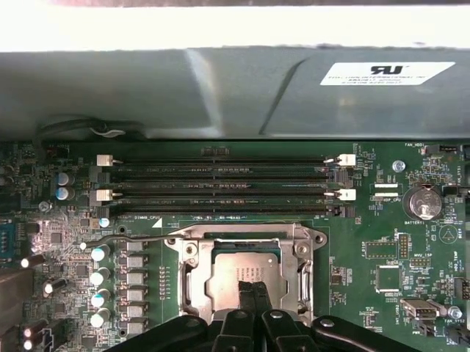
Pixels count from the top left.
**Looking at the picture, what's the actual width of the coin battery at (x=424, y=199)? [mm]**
~23 mm.

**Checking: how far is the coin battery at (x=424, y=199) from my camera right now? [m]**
~0.180 m.

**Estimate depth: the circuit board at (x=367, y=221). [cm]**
~18.6 cm.

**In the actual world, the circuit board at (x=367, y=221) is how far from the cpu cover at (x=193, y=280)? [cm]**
~11.6 cm.

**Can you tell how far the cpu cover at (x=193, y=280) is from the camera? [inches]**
~7.0 in.

